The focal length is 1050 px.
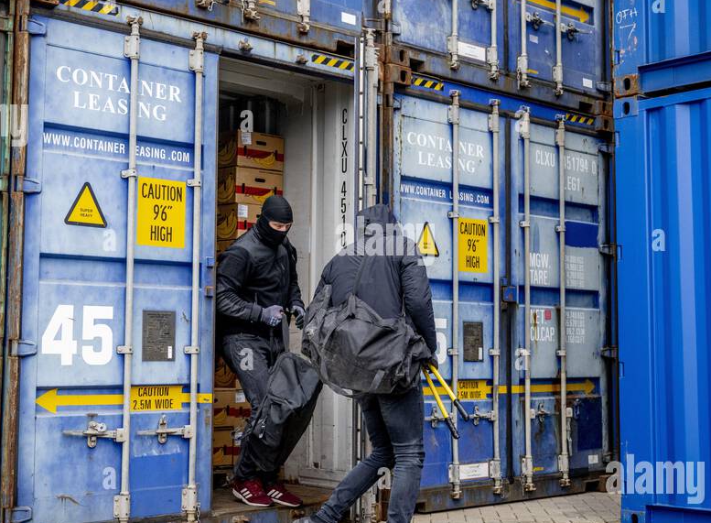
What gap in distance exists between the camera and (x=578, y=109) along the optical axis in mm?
9743

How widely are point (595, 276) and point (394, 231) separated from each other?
4.23 metres

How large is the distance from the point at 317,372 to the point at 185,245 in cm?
132

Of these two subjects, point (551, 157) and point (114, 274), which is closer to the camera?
point (114, 274)

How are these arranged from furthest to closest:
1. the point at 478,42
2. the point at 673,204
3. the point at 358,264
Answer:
the point at 478,42
the point at 673,204
the point at 358,264

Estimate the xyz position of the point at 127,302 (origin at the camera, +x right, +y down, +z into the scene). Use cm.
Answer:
(-142, 26, 654)

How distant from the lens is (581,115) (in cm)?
979

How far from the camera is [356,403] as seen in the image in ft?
22.0

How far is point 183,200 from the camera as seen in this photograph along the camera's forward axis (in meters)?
6.90

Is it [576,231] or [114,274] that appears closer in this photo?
[114,274]

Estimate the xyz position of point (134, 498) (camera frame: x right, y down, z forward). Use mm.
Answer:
(-1373, 1471, 6496)

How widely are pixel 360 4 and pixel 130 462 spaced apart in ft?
12.6

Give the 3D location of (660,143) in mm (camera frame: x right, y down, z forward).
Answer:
(2170, -840, 7402)

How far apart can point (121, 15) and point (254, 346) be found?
2.39 metres

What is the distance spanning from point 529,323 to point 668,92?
94.3 inches

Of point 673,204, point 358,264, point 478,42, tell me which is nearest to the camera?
point 358,264

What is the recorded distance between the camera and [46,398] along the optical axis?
6211 mm

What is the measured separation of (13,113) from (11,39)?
445 millimetres

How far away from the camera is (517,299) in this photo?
8.87m

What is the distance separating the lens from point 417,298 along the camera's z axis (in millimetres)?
5849

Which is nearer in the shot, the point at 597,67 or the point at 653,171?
the point at 653,171

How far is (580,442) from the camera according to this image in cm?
934

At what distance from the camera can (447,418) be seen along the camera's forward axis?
6031mm
